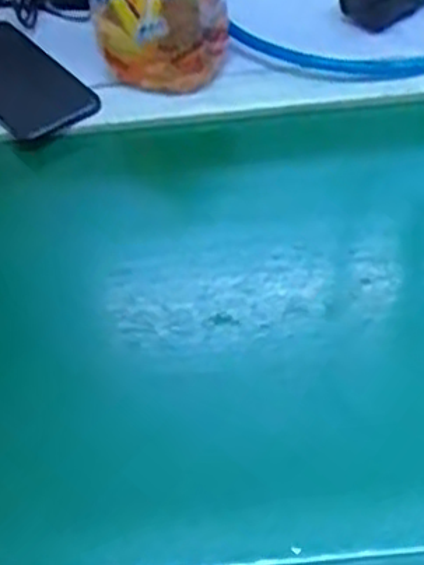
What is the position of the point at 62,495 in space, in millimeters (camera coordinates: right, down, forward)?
(-126, 180, 728)

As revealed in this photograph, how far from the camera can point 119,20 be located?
28.48 inches

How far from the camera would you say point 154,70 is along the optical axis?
729 millimetres

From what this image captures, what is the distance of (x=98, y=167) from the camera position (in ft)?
2.424

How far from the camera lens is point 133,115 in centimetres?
73.3

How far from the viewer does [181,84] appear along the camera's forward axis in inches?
29.17

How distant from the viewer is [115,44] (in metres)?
0.741

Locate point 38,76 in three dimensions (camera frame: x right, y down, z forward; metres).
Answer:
(-0.149, -0.174, 0.809)

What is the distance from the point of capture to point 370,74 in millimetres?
748

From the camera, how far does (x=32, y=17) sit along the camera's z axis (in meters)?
0.840

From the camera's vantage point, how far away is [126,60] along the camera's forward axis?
2.460 feet

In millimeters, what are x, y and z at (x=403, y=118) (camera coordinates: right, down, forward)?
(160, -133, 751)
